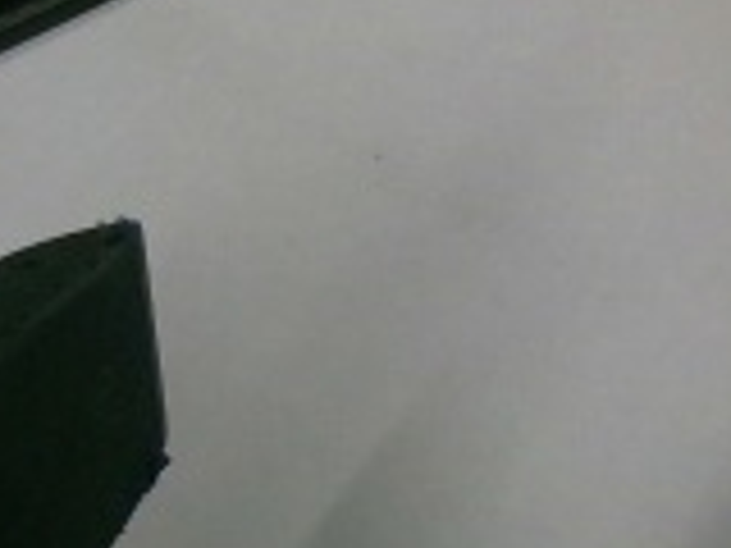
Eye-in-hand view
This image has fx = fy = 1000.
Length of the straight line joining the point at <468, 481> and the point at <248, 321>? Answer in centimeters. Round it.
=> 4 cm
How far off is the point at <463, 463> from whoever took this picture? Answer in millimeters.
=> 133 mm
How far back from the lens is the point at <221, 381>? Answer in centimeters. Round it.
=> 14 cm
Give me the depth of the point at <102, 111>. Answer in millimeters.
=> 165 mm
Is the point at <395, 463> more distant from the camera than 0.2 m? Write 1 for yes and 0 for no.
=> 0
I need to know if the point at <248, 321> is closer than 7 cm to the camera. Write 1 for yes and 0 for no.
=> 0
